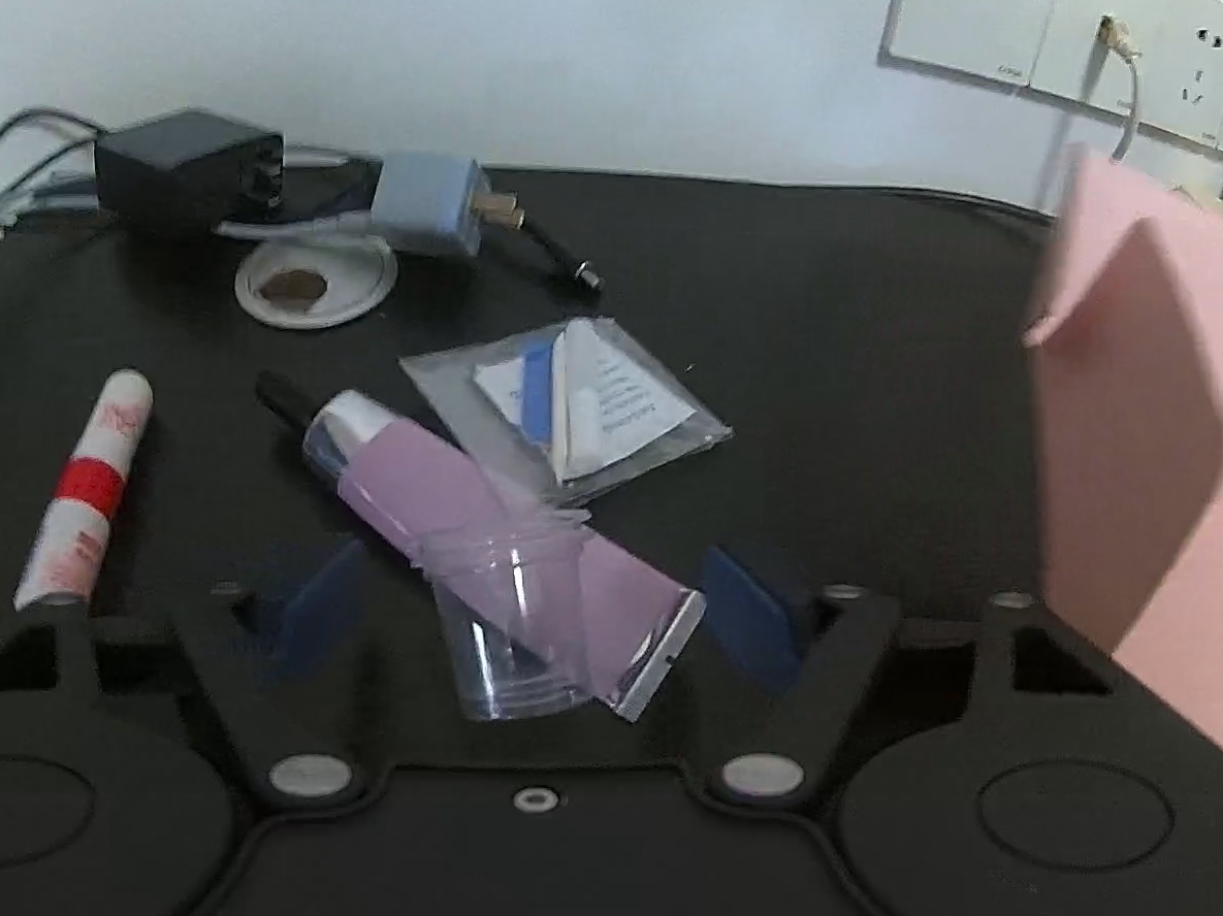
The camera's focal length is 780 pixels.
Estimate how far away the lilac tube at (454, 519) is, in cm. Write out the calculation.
Real size ≈ 10.4 cm
Endpoints: (312, 420), (667, 668)
Size in pixels = √((667 − 312)² + (668 − 420)²) = 433 px
Depth = focal length × real size / size in pixels = 780 × 10.4 / 433 = 18.7 cm
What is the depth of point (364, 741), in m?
0.149
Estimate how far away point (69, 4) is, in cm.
28.4
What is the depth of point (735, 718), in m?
0.158
